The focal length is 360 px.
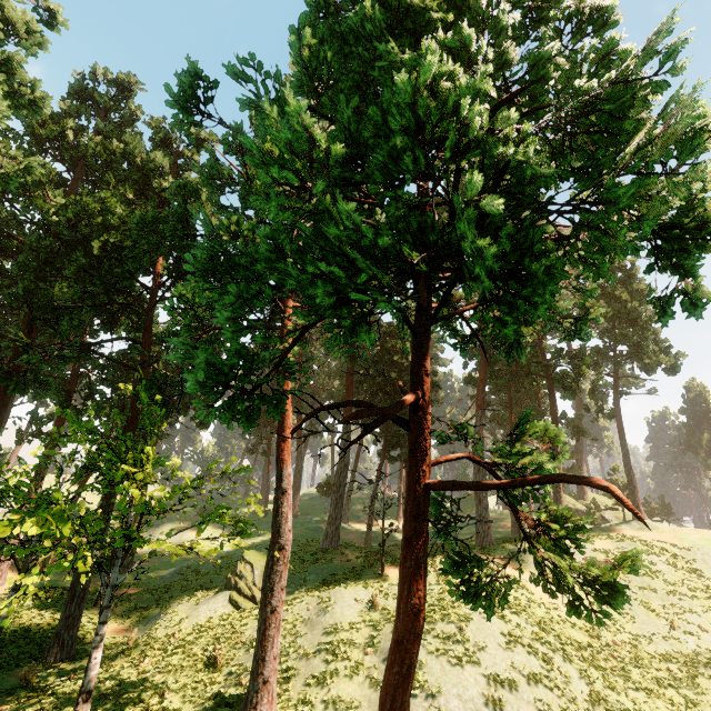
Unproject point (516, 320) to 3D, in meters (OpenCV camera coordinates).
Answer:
(1.94, -0.42, 4.30)

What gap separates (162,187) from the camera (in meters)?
24.8

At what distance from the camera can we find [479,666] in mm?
14438

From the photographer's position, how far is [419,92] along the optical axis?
3.11 m

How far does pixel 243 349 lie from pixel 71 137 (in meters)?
26.2

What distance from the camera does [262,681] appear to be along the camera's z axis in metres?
12.8

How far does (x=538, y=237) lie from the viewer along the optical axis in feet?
13.3

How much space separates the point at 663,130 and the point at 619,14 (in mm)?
4666

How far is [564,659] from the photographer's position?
1580 centimetres

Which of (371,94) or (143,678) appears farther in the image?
(143,678)

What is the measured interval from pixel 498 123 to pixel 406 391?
17.8ft

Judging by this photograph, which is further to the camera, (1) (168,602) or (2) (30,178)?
(1) (168,602)

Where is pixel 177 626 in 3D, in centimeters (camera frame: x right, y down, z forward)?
(-957, 1452, 1908)

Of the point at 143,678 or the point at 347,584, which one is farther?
the point at 347,584

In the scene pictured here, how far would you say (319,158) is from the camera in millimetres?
2775

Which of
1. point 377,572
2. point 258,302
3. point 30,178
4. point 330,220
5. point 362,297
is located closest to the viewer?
point 362,297

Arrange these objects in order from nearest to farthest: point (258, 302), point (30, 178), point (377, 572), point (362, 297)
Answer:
point (362, 297) → point (258, 302) → point (30, 178) → point (377, 572)

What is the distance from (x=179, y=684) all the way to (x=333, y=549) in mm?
14262

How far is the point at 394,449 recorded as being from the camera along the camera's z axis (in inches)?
1332

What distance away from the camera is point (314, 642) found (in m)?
16.5

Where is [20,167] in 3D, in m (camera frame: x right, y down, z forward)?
(-9.95, -5.59, 10.56)

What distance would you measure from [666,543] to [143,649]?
35.7 meters

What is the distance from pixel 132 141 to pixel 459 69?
27.9 meters
